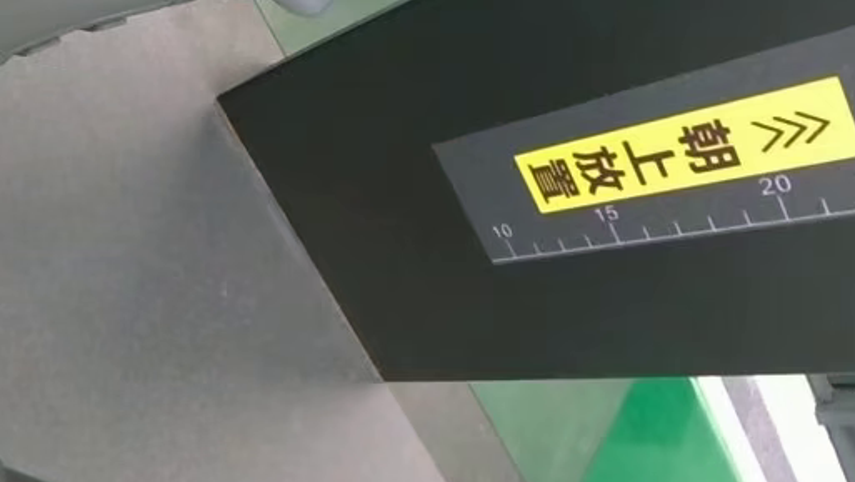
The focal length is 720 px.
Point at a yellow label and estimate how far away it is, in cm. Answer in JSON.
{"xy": [780, 130], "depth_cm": 15.9}
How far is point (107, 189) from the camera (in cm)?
22.3
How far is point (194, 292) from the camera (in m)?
0.237
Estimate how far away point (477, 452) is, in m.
0.312
